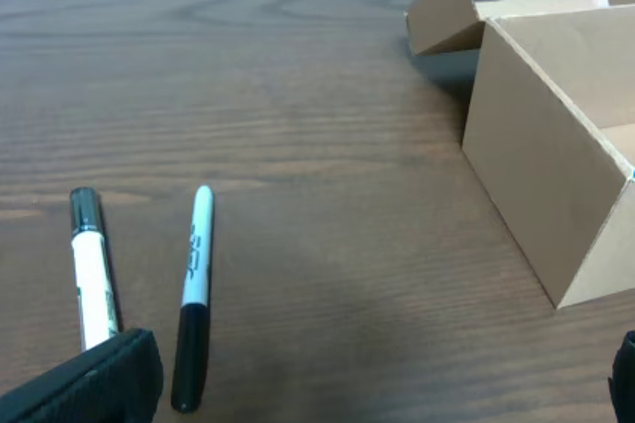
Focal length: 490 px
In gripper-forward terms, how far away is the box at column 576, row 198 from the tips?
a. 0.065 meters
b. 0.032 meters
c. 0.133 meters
c. 0.133 meters
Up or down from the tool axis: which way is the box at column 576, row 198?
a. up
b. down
b. down
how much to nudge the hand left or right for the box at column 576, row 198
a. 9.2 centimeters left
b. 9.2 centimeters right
b. 9.2 centimeters right
